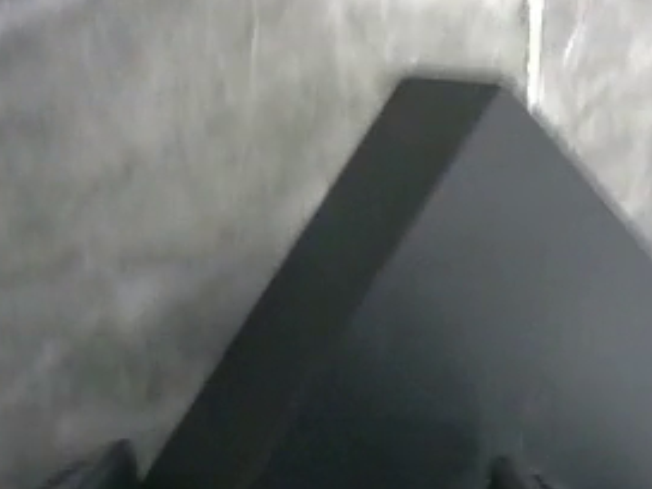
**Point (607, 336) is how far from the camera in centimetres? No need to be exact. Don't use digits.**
seventeen centimetres

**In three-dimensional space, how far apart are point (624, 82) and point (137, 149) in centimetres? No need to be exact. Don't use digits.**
ten centimetres

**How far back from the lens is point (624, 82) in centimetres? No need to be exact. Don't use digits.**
twenty centimetres

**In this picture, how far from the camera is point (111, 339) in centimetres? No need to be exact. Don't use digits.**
fifteen centimetres

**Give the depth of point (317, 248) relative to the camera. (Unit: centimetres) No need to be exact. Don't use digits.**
fifteen centimetres

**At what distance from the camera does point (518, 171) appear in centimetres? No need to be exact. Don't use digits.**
fifteen centimetres

